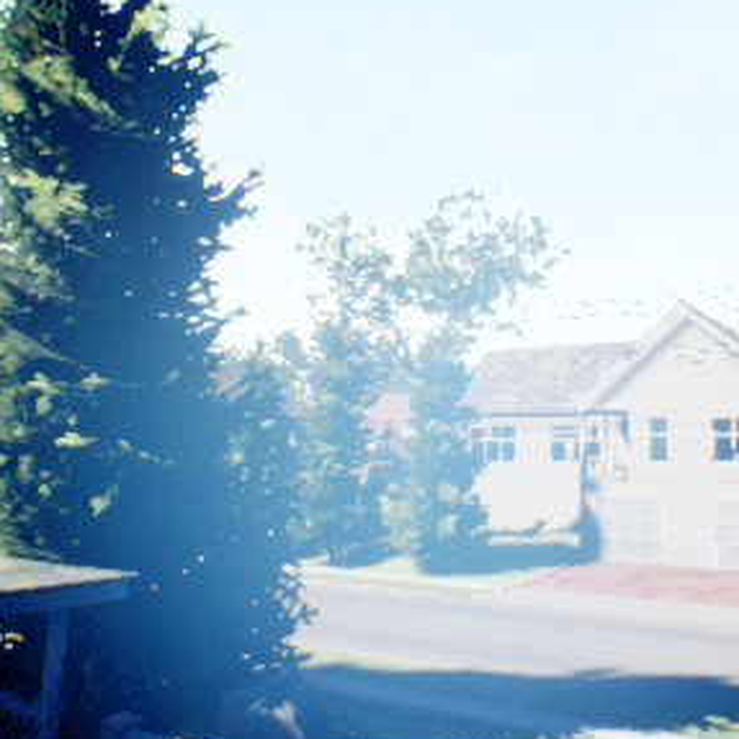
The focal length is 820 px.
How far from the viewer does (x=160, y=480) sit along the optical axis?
14.3m

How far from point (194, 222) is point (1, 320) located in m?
3.29

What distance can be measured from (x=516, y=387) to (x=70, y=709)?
116ft

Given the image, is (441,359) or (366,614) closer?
(366,614)

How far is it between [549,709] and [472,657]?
4.89 meters

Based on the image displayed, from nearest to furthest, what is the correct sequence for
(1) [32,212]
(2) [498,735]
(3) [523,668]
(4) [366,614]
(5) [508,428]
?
1. (1) [32,212]
2. (2) [498,735]
3. (3) [523,668]
4. (4) [366,614]
5. (5) [508,428]

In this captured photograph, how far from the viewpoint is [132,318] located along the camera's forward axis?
14.1 metres

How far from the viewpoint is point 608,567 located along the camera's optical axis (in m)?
34.5

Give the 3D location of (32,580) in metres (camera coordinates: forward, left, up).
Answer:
(12.61, 4.59, -2.92)

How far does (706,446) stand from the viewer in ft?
110

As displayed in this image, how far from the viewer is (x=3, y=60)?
1404 cm

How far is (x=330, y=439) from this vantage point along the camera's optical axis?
1560 inches

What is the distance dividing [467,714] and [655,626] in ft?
34.4

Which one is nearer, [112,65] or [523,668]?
[112,65]

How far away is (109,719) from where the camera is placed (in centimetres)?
1300

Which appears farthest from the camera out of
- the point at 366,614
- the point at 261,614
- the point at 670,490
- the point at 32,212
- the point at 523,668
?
the point at 670,490

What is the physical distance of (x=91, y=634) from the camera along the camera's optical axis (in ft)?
48.9

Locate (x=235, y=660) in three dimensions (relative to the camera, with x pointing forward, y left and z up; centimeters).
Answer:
(1626, 234, -538)

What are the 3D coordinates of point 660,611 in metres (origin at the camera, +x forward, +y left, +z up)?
(26.07, -9.52, -7.83)

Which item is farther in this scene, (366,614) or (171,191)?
(366,614)

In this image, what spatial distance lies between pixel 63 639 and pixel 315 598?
17.1m

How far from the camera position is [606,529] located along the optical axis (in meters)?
36.2

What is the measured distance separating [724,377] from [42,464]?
27868mm
